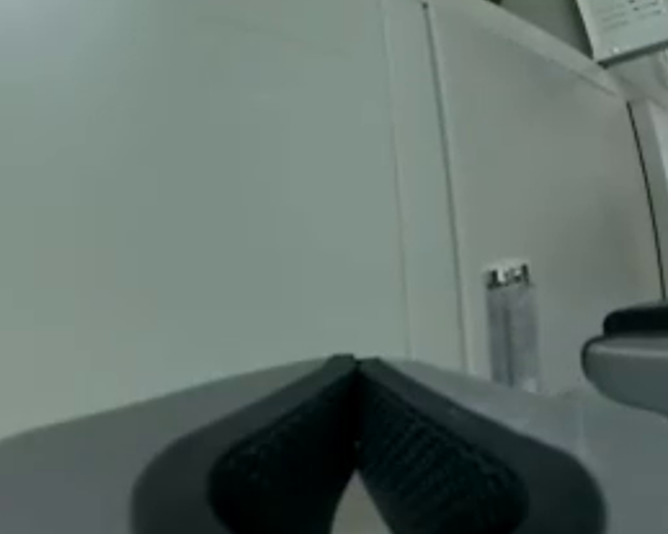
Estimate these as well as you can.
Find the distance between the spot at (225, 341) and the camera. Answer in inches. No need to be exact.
5 in
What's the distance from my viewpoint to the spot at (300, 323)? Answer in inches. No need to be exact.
6 in
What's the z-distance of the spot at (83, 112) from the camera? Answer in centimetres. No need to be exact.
11 cm
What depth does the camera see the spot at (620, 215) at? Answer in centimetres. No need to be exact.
27 cm
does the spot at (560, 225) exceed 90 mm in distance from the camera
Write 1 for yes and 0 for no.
1
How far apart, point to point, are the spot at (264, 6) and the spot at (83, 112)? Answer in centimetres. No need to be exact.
8 cm
